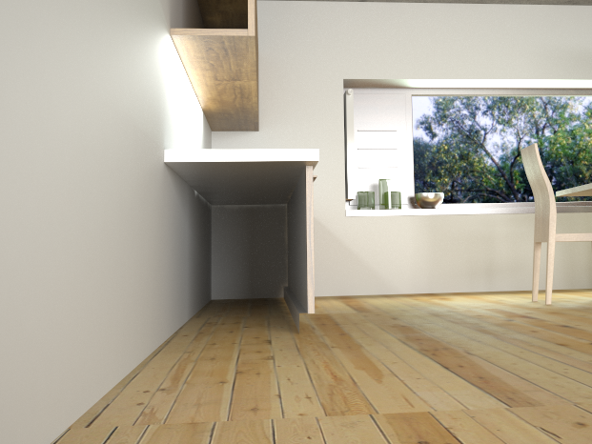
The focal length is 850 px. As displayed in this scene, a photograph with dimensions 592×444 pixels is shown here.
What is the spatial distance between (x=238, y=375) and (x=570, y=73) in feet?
17.8

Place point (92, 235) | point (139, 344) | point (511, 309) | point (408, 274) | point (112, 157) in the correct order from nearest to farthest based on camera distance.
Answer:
1. point (92, 235)
2. point (112, 157)
3. point (139, 344)
4. point (511, 309)
5. point (408, 274)

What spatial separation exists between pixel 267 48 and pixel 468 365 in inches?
188

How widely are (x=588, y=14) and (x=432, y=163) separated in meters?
1.89

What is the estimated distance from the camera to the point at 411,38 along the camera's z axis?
6995 millimetres

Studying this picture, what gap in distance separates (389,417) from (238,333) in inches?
82.2

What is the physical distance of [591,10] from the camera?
707 cm

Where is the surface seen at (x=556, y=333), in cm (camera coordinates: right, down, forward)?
(108, 46, 350)

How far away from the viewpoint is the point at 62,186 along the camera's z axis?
181 cm

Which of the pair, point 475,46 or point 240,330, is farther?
point 475,46

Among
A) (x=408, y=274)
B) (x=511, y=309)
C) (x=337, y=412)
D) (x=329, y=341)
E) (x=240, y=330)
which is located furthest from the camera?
(x=408, y=274)

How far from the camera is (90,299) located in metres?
2.10

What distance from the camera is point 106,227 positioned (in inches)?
90.8

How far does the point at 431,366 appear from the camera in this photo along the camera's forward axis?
2631mm

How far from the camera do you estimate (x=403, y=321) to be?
14.1 ft

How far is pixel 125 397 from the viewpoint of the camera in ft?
7.39

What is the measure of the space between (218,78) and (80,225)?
9.63 feet

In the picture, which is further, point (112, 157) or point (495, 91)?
point (495, 91)

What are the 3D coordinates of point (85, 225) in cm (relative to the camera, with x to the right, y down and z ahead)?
(-49, 0, 204)

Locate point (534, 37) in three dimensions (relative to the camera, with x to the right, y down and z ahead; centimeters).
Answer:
(205, -158, 704)

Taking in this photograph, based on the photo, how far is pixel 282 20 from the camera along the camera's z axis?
6960mm

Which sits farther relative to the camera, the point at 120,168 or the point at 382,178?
the point at 382,178

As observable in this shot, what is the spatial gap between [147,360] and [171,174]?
1109 mm
